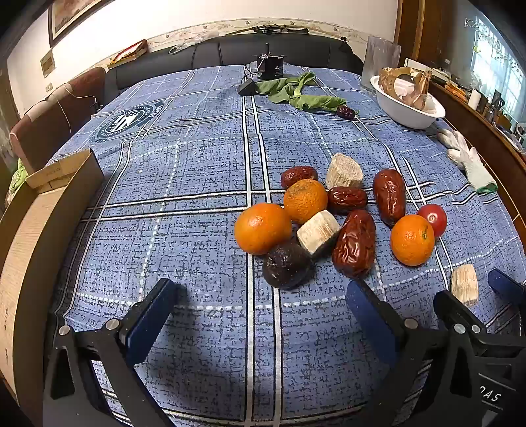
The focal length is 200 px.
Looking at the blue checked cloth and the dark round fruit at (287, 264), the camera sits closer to the dark round fruit.
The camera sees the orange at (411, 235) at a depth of 0.102 m.
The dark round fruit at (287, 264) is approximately 0.026 m in width.
